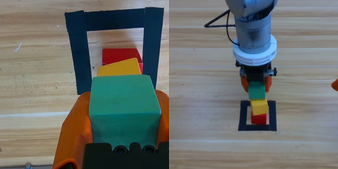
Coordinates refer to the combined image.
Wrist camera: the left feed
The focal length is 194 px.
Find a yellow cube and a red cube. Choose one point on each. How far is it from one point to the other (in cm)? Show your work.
Yellow cube: at (120, 69), depth ≈ 17.2 cm
Red cube: at (120, 56), depth ≈ 20.7 cm
Difference in the image plane ≈ 1.7 cm
Depth difference = 20.7 − 17.2 = 3.5 cm
Straight-line distance = √(difference in the image plane² + depth difference²) = √(1.7² + 3.5²) = 3.9 cm
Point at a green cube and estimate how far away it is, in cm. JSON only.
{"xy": [124, 108], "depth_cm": 11.0}
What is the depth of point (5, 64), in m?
0.227
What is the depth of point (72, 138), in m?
0.094
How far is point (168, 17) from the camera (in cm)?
20.4
